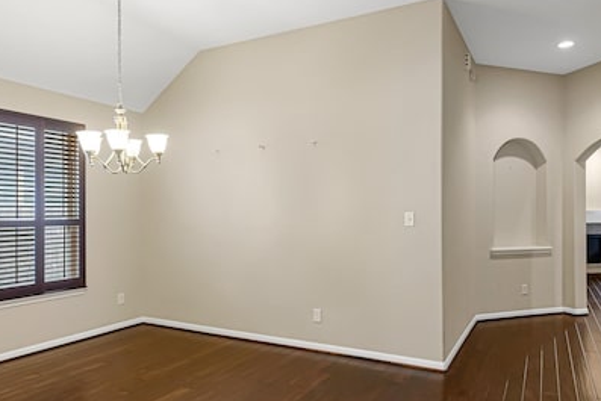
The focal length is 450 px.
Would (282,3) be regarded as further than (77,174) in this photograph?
No

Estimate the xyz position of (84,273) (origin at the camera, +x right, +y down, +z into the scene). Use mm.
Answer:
(-2350, 791, 5144)

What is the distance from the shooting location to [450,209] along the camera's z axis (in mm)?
4050

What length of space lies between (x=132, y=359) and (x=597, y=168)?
948 centimetres

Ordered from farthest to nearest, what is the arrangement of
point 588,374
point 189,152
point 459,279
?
point 189,152
point 459,279
point 588,374

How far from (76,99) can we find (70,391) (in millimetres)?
3018

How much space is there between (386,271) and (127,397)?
2.30 metres

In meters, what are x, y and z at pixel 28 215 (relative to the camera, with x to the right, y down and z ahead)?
(-2.69, 0.15, 4.70)

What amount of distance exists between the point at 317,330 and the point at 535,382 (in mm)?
1942

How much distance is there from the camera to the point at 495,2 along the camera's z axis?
3.81m

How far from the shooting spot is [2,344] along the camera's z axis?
14.6ft

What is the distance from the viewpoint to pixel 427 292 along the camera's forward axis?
384cm

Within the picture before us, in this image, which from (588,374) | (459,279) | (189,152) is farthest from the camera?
(189,152)

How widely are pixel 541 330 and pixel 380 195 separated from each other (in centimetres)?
258

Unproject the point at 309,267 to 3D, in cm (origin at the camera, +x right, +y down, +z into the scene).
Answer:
(10, 65, 448)

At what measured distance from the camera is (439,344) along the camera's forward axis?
379 cm

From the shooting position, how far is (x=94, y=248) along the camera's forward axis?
5.25 metres

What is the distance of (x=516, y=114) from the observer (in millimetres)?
5493

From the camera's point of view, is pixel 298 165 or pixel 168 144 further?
pixel 168 144

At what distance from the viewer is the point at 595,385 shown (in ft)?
11.2

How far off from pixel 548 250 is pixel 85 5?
5.79m

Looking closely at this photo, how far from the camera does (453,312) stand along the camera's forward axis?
4.16 metres

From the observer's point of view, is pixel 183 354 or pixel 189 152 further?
pixel 189 152
